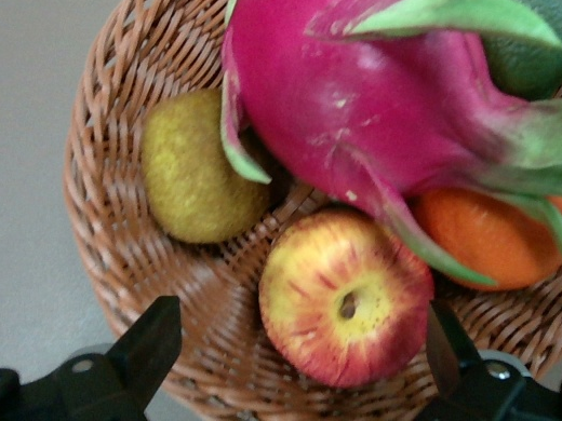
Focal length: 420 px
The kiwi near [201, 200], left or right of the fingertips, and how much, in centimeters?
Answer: 4.2 to the left
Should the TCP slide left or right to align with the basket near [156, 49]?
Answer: left
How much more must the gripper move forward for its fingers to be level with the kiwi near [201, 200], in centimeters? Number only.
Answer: 0.8
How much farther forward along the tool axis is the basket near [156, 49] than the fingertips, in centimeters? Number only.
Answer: 3.4
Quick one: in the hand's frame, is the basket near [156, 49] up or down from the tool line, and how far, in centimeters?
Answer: 11.3 up
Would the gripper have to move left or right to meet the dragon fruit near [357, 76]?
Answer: right
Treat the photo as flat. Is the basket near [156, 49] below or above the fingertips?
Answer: above
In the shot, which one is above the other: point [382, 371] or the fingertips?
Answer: the fingertips
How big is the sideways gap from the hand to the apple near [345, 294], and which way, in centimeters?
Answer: 1.6 to the right
